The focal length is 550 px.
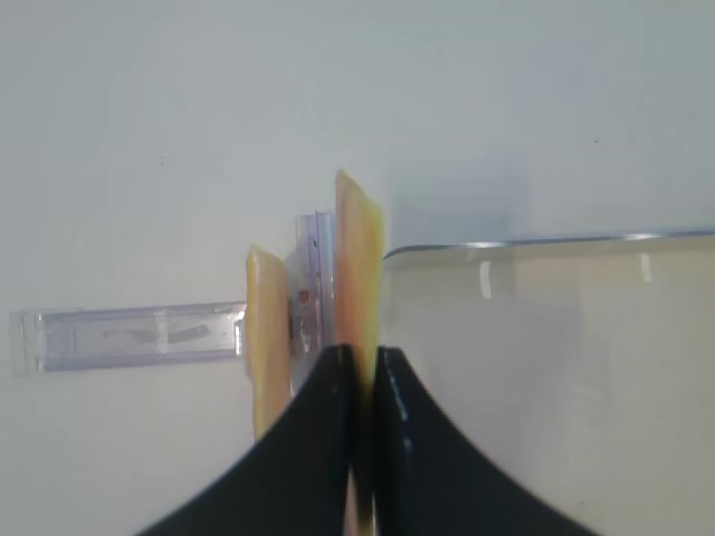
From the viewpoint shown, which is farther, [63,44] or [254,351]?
[63,44]

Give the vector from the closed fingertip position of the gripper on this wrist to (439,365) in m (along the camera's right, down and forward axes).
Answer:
(0.047, 0.045, 0.205)

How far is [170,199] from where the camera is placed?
1.072ft

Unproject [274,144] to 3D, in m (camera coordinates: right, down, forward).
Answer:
(-0.051, -0.060, 0.328)

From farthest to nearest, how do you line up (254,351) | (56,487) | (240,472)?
1. (56,487)
2. (254,351)
3. (240,472)

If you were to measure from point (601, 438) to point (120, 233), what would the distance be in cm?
30.8

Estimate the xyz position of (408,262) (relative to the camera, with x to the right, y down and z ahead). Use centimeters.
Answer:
(2.9, 1.1, 32.7)

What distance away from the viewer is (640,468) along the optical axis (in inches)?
12.70

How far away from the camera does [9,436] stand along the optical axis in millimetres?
321

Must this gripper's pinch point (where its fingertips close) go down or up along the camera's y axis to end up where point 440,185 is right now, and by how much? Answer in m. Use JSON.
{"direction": "up", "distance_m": 0.063}

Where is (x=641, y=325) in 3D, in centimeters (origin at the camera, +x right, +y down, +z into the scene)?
(16.7, 4.8, 32.7)

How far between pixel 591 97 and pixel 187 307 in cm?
27.2

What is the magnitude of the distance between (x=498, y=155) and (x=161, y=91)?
206mm

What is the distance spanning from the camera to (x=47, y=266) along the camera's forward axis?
1.066ft

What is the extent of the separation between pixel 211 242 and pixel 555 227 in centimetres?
20.5

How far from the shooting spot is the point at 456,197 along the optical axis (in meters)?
0.329

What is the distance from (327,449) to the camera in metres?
0.078

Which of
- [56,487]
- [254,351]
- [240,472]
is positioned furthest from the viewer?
[56,487]

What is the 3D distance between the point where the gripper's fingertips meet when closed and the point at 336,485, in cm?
4.3

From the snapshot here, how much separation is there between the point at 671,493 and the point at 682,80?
0.800 feet

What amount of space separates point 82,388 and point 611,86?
0.361 meters

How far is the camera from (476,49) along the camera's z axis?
0.332 m

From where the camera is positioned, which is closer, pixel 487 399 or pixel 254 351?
pixel 254 351

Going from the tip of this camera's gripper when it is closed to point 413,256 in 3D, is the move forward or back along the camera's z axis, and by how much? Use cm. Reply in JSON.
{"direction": "forward", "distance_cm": 20.4}

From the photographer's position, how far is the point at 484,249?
327 mm

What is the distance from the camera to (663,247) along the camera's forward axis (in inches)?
12.89

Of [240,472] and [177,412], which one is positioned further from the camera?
[177,412]
